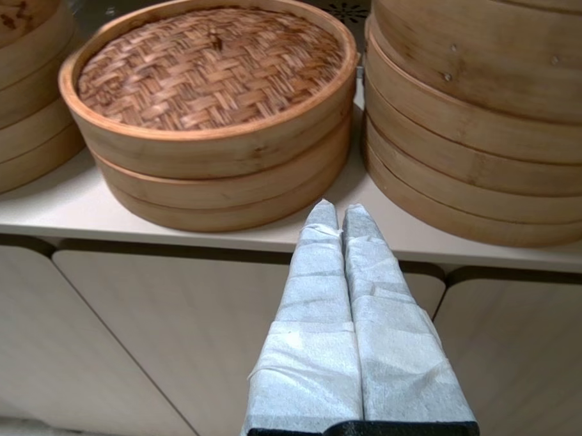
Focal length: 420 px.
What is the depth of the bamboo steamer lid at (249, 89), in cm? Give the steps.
True size ≈ 25.6 cm
Opposite edges: (61, 89), (353, 89)
Size in pixels = 353 − 61 = 292 px
Depth = focal length × true size / size in pixels = 420 × 25.6 / 292 = 36.8 cm
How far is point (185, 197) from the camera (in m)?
0.36
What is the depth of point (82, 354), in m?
0.67
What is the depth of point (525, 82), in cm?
26.0
